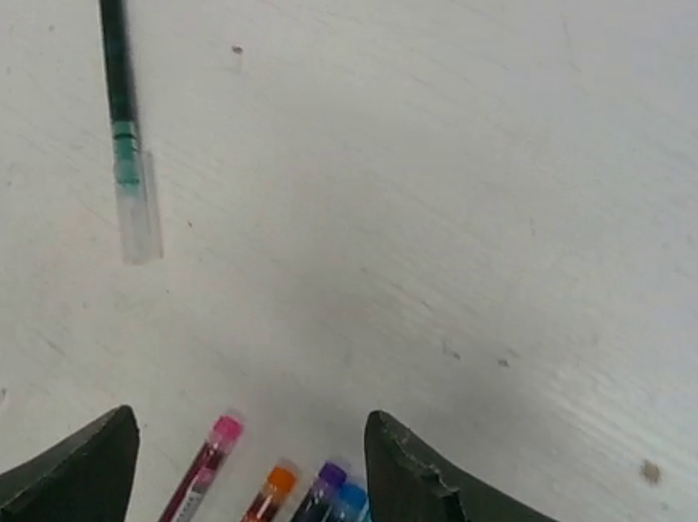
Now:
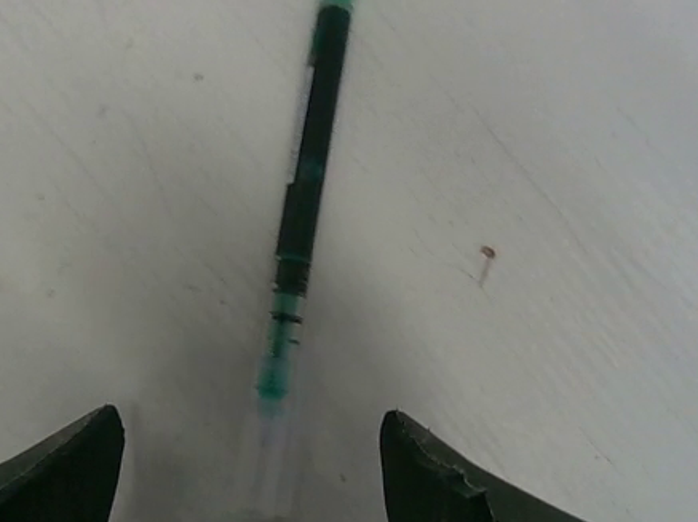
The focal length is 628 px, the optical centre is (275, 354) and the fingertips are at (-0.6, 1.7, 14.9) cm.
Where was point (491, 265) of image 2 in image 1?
[242, 59]
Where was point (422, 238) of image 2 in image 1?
[196, 59]
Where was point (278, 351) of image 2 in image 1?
[126, 156]
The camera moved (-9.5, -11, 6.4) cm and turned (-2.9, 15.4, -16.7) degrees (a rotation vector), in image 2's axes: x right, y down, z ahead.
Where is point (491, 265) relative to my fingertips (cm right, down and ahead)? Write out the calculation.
Match in image 1: (242, 59)
Lens distortion: small
Without the rotation = (242, 59) rotated by (2.9, -15.4, 16.7) degrees = (164, -13)
Disparity in x = 164 − 491 = -327 px
Pixels from centre = 164 − 275 = -111 px
Depth = (focal length × move right − pixels from centre × move ahead) / disparity = (628 × (-9.5) − (-111) × 6.4) / (-327) = (-5966 − (-710.4)) / (-327) = -5255.6 / (-327) = 16.1 cm
Right of the camera = (x − centre x) × depth / focal length = (491 − 275) × 16.1 / 628 = 5.5 cm
Down from the camera = (y − centre y) × depth / focal length = (265 − 354) × 16.1 / 628 = -2.3 cm
Offset = (right, down, depth) − fingertips = (5.5, -2.3, 16.1) − (-0.6, 1.7, 14.9) = (6.1, -4.0, 1.2) cm
Between the fingers? no
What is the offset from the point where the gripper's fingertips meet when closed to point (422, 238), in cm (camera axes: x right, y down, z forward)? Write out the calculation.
Match in image 1: (196, 59)
Lens distortion: small
Without the rotation = (196, 59) rotated by (2.9, -15.4, 16.7) degrees = (116, -35)
Disparity in x = 116 − 422 = -306 px
Pixels from centre = 116 − 275 = -159 px
Depth = (focal length × move right − pixels from centre × move ahead) / disparity = (628 × (-9.5) − (-159) × 6.4) / (-306) = (-5966 − (-1017.6)) / (-306) = -4948.4 / (-306) = 16.2 cm
Right of the camera = (x − centre x) × depth / focal length = (422 − 275) × 16.2 / 628 = 3.8 cm
Down from the camera = (y − centre y) × depth / focal length = (238 − 354) × 16.2 / 628 = -3.0 cm
Offset = (right, down, depth) − fingertips = (3.8, -3.0, 16.2) − (-0.6, 1.7, 14.9) = (4.4, -4.7, 1.3) cm
Between the fingers? no
